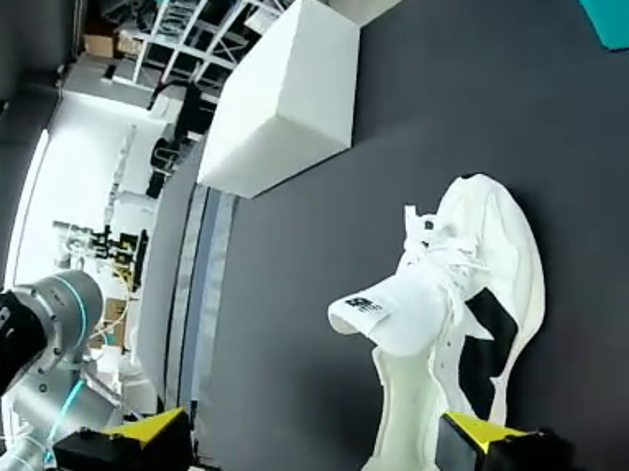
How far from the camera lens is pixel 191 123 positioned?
333.2cm

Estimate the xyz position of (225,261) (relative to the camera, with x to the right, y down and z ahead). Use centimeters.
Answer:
(-23.7, 6.7, 90.1)

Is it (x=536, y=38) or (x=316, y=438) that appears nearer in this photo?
(x=536, y=38)

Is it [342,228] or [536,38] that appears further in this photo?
[342,228]

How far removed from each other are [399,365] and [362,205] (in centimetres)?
28.5

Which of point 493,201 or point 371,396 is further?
point 371,396

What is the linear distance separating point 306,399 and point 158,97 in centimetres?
362.4

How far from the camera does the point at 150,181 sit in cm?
358.6

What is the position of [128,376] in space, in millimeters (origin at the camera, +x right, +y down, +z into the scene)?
(-2294, 1643, 3517)

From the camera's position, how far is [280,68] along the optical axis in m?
0.504

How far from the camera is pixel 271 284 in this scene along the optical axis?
0.656 meters

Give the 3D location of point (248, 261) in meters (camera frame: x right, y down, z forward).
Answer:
(-0.148, 0.058, 0.770)

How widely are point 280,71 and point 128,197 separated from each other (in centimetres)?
365.3

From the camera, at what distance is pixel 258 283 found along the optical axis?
704mm

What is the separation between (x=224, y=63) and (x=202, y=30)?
1.910ft

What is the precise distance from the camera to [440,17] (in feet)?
1.437

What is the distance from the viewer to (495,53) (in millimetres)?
346

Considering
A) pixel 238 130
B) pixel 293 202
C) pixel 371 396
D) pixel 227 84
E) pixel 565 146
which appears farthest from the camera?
pixel 227 84

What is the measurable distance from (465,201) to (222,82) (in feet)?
15.163

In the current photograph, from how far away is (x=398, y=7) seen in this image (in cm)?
53.5

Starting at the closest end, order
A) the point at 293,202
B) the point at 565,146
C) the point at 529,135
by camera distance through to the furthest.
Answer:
the point at 565,146
the point at 529,135
the point at 293,202

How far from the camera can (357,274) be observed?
0.464 m

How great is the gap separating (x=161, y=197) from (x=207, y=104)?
161.4 cm
